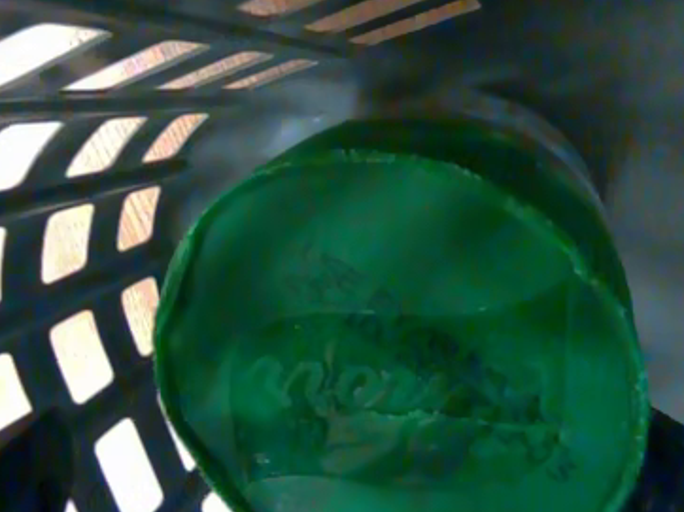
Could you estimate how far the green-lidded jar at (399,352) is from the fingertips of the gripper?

~2.3 cm

